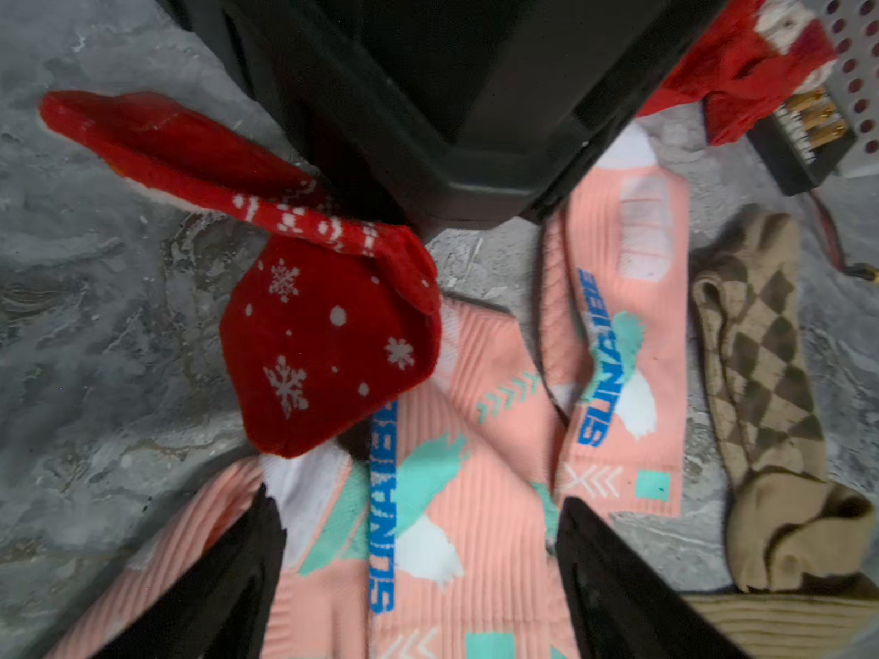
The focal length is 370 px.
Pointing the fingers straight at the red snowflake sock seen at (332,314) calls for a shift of 34 millimeters to the left and 24 millimeters up.
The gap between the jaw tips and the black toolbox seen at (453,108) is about 92 millimeters.
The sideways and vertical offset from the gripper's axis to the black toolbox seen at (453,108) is 7 millimeters to the right and 89 millimeters up.
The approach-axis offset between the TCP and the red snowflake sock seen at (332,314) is 62 millimeters.
